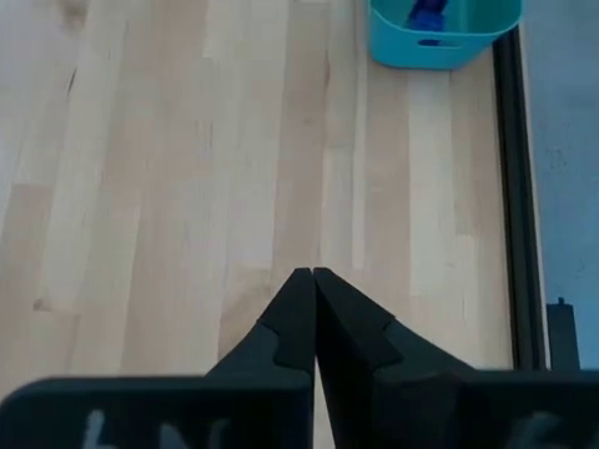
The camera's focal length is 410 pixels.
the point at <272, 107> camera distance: 451 millimetres
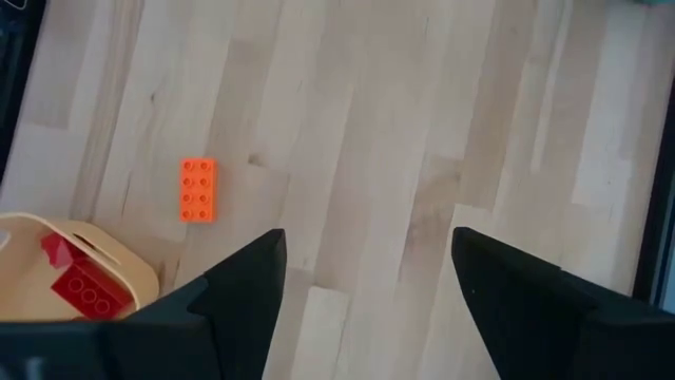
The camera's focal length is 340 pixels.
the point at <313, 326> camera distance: 376 millimetres
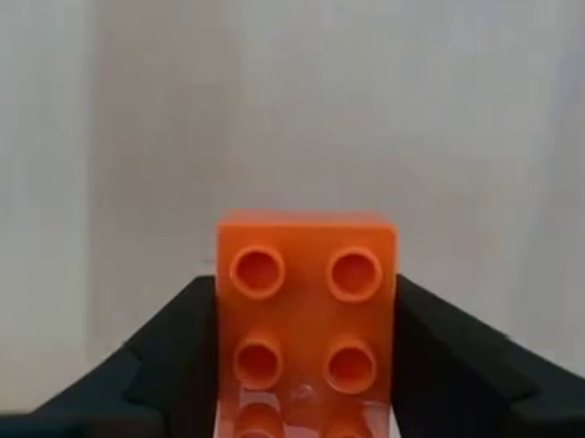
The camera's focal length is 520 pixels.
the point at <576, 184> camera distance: 165 millimetres
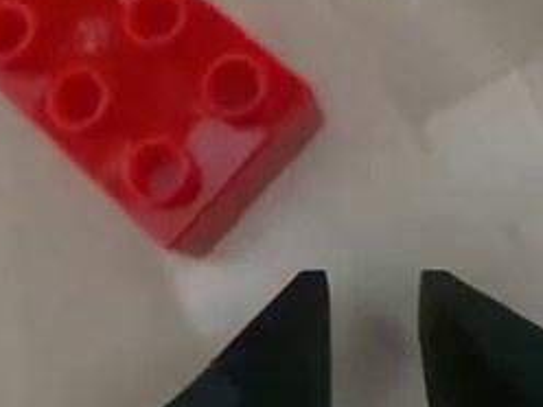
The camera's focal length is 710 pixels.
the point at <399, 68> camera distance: 122 millimetres
